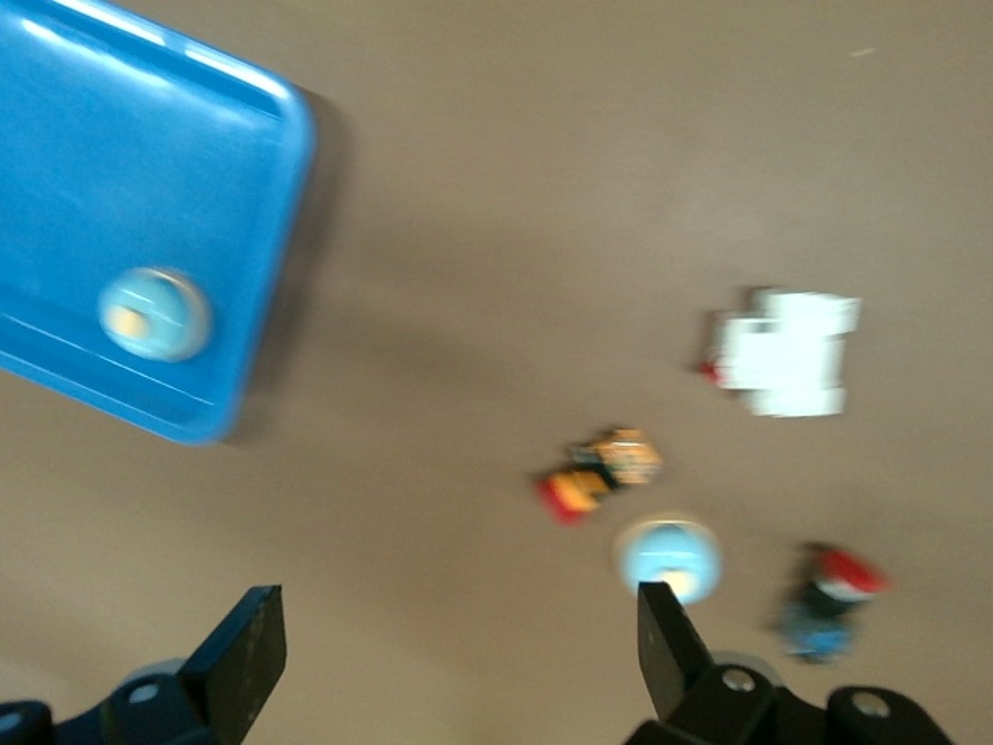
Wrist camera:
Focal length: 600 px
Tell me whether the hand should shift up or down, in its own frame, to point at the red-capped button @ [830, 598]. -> Down
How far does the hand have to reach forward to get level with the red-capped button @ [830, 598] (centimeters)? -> 22.6 cm
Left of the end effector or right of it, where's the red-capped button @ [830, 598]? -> Right
